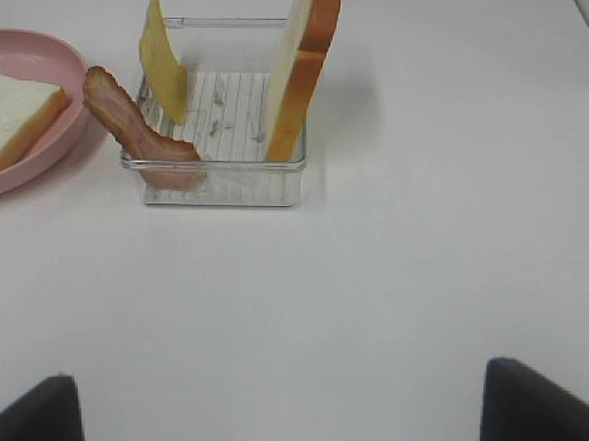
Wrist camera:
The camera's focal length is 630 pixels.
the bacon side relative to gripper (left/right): left
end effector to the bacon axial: 340 mm
